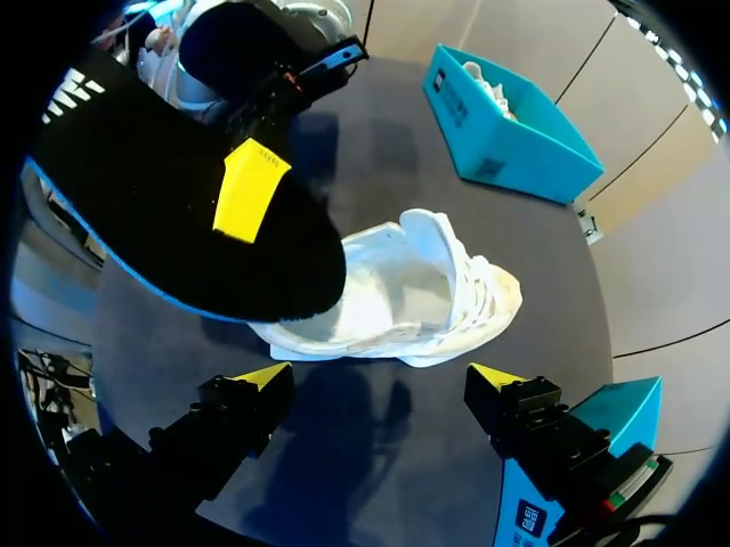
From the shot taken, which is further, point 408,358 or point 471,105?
point 471,105

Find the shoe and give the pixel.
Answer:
(399,296)

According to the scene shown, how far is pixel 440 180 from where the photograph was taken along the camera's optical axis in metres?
0.351

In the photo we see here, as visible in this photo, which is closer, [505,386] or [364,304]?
[505,386]

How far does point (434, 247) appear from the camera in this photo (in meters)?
0.141

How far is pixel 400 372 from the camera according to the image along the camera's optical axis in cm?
24.8

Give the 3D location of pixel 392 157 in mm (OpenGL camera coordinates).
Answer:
(19, 197, -350)

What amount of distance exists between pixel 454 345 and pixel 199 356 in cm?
28.3

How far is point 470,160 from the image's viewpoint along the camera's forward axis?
0.327 metres

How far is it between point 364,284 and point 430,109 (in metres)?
0.455

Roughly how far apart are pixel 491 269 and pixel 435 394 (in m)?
0.151

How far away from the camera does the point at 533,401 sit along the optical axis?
0.061 meters

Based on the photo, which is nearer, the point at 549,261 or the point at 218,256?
the point at 218,256

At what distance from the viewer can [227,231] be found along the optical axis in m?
0.081

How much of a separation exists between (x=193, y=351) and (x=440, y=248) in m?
0.284

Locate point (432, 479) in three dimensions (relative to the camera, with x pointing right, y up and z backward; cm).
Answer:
(6.1, -23.6, -20.7)

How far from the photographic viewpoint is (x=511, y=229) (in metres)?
0.346

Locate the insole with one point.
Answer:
(172, 218)

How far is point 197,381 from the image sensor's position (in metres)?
0.199
